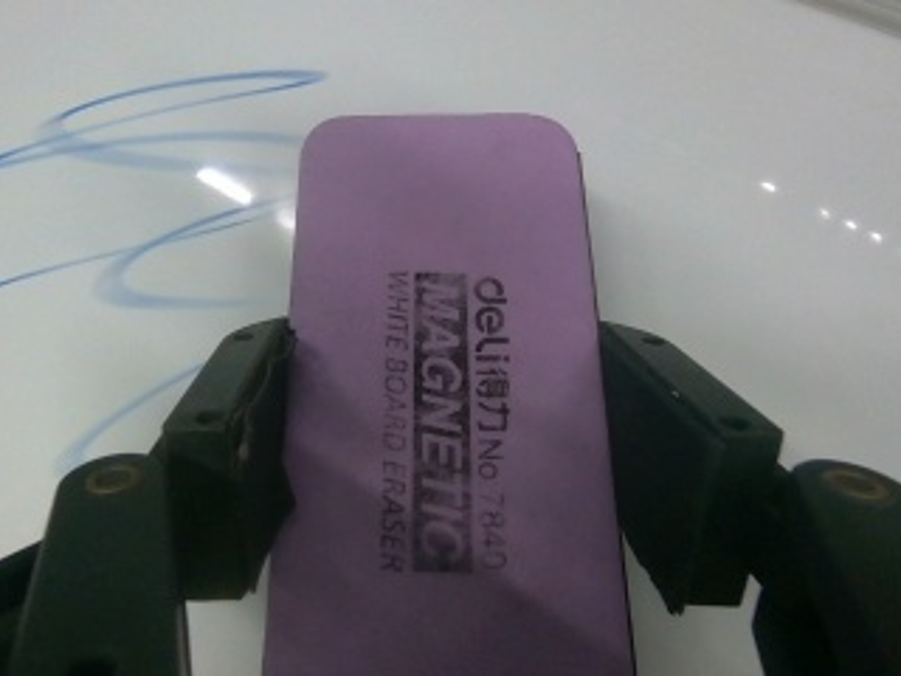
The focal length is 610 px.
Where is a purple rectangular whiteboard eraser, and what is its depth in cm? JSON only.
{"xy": [449, 567], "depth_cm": 8.0}
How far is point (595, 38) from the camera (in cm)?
15.4
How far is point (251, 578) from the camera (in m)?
0.07
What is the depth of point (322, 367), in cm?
8.9
